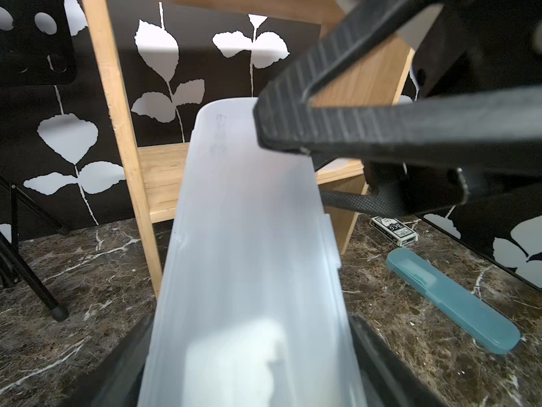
* **the light blue case @ (454, 299) depth:** 17.7 inches
* **point (157, 191) distance from viewpoint:** 11.2 inches
* **point (480, 321) depth estimate:** 16.6 inches
* **point (153, 181) or point (400, 320) nearer camera:** point (153, 181)
* **range to point (88, 281):** 16.1 inches
* **measured depth of point (55, 220):** 18.1 inches
* **lens-to-point (101, 259) distance:** 17.7 inches
